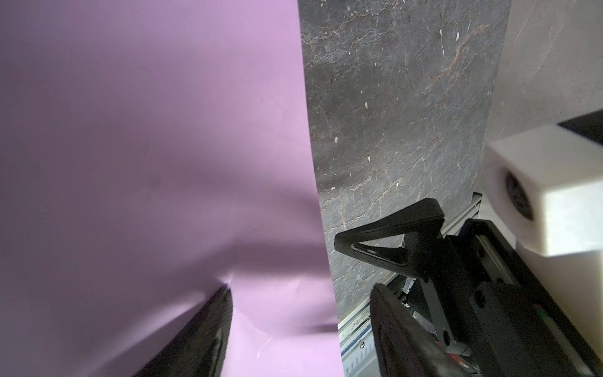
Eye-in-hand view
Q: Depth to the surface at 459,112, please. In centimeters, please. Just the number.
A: 35.1
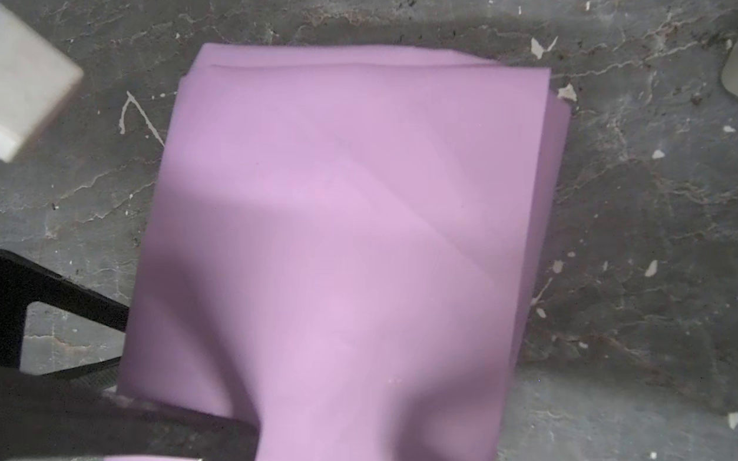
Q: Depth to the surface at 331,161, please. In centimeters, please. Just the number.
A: 12.3
